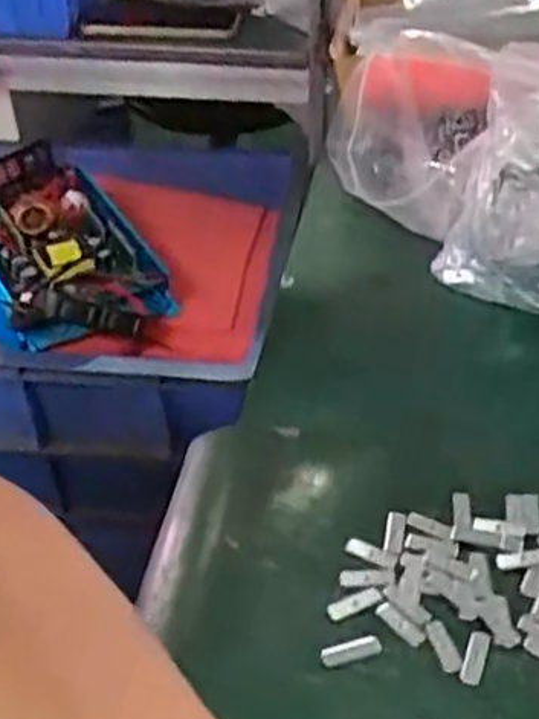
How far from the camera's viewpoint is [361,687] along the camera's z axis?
1.215ft

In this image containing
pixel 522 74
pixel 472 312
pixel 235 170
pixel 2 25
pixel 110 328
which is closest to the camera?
pixel 522 74

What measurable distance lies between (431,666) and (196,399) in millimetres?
397

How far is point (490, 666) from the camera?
1.234 feet

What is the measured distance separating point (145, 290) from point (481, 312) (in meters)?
0.35

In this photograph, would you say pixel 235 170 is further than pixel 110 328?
Yes

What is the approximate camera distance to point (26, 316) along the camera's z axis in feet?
2.46

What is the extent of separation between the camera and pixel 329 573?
0.41 m

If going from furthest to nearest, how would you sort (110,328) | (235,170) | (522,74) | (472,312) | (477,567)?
(235,170), (110,328), (472,312), (522,74), (477,567)

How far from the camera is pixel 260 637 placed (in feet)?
1.27

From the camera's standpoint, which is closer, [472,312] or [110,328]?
[472,312]

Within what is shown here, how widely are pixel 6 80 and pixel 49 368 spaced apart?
333mm

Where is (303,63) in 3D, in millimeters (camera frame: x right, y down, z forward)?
(34, -292, 883)

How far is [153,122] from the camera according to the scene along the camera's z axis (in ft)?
4.67

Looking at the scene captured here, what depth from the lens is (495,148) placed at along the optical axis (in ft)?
1.61

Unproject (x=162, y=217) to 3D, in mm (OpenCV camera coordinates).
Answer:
(-120, -162, 1040)

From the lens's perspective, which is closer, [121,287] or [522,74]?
[522,74]

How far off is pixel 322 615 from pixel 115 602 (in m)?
0.12

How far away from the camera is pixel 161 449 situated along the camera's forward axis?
805 millimetres

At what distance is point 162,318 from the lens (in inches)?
32.56

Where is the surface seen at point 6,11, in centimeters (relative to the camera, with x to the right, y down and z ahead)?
(-23.7, -31.7, 84.2)

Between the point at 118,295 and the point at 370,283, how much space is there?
28.7 cm

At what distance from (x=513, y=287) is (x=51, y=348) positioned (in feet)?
1.29
